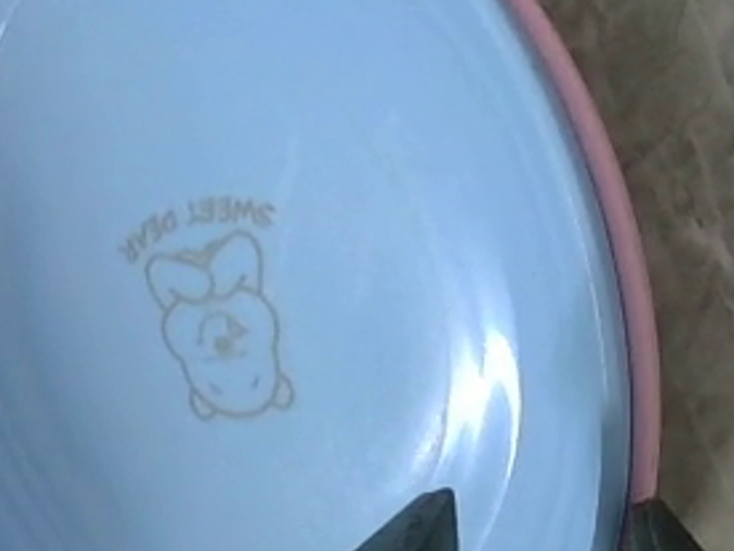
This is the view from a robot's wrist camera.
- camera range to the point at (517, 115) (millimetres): 162
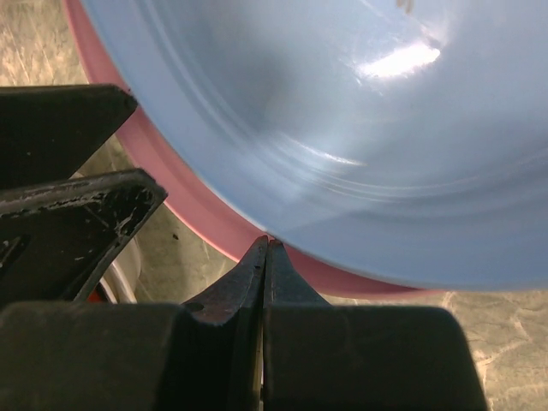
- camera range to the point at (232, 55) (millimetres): 130
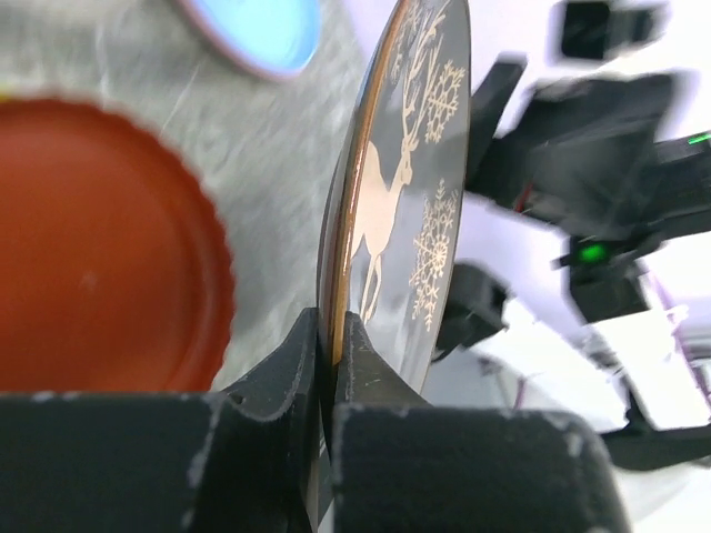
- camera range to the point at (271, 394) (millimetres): 78
